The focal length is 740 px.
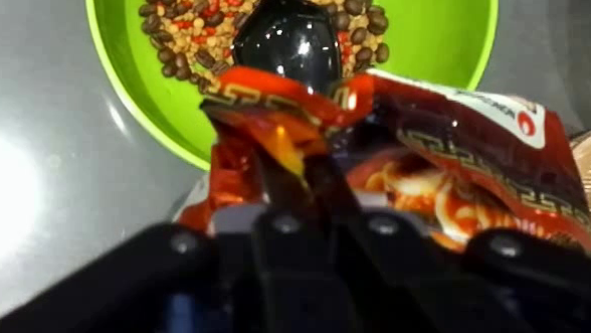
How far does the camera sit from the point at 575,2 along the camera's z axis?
1.517ft

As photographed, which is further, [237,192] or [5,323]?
[237,192]

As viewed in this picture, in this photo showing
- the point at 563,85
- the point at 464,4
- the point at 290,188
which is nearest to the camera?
the point at 290,188

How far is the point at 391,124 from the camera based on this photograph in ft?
0.547

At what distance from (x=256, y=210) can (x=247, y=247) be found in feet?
0.057

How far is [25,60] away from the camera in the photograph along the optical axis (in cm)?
39.0

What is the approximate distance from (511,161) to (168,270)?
0.297ft

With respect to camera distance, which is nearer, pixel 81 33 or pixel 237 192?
pixel 237 192

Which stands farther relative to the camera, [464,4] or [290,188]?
[464,4]

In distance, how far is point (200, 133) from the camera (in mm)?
388

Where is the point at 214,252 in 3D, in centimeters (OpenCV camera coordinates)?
(-1.3, 1.4, 12.0)

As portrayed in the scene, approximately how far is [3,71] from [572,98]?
1.071ft

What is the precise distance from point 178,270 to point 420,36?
0.311 meters

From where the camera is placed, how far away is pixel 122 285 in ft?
0.349

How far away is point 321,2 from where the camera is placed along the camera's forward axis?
0.408 metres

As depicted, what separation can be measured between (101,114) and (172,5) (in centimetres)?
7.2

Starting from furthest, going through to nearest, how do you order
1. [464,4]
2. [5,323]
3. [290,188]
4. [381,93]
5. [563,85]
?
[563,85] → [464,4] → [381,93] → [290,188] → [5,323]

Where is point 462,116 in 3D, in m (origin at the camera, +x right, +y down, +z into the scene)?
(0.037, -0.011, 0.173)

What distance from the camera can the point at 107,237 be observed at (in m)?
0.398

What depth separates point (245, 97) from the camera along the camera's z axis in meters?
0.168

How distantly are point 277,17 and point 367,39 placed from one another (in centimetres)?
5.7

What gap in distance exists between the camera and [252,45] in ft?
1.257

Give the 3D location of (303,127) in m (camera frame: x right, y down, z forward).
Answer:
(0.001, -0.009, 0.162)
